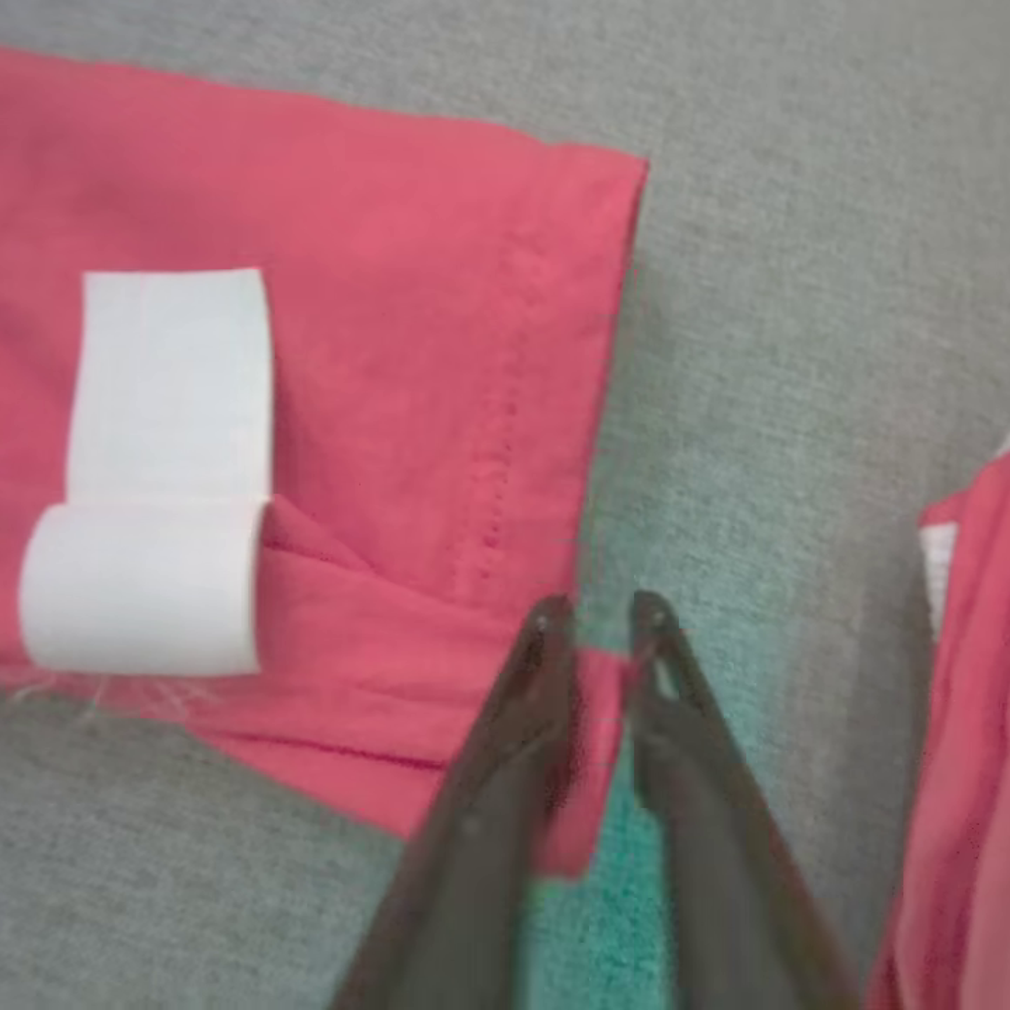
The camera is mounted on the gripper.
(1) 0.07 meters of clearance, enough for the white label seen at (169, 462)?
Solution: Yes.
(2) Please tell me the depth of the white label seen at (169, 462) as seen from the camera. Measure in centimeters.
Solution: About 10.3 centimeters.
